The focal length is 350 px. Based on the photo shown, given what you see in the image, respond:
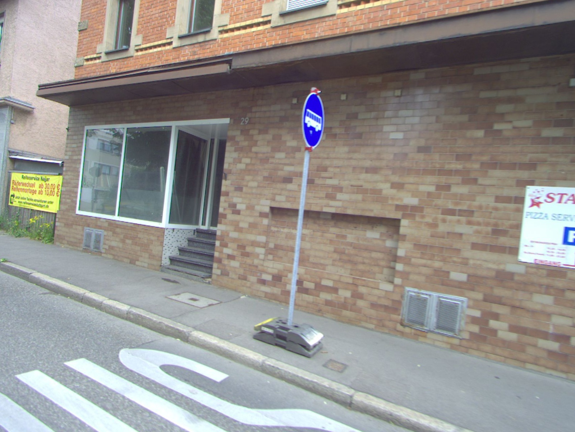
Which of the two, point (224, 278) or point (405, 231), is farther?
point (224, 278)

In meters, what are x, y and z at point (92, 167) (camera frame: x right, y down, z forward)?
(-5.10, -1.20, 9.08)

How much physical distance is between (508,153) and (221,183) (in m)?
5.69

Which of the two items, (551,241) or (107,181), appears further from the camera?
(107,181)

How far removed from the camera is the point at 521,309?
447cm

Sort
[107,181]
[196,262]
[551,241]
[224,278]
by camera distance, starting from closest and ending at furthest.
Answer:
[551,241] → [224,278] → [196,262] → [107,181]

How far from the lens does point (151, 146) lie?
1127cm

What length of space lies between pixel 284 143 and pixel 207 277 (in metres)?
2.86

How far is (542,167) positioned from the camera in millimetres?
4468

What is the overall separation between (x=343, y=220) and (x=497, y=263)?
84.7 inches

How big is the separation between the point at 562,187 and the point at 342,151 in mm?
2784

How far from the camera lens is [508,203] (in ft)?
15.1

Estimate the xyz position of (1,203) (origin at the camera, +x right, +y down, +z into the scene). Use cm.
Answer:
(-913, -38, 1093)

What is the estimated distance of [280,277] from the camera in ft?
19.7

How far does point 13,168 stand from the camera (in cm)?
1115

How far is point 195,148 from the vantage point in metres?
8.09

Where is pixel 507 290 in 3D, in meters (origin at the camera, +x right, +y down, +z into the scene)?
(2.74, 0.90, 4.55)

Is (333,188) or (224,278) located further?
(224,278)

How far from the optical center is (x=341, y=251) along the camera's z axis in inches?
225

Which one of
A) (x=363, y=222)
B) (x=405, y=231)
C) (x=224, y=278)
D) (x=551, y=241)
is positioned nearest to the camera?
(x=551, y=241)

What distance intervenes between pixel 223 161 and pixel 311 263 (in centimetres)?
359

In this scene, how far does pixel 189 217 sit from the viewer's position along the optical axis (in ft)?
26.4

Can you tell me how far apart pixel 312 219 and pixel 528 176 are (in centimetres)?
297
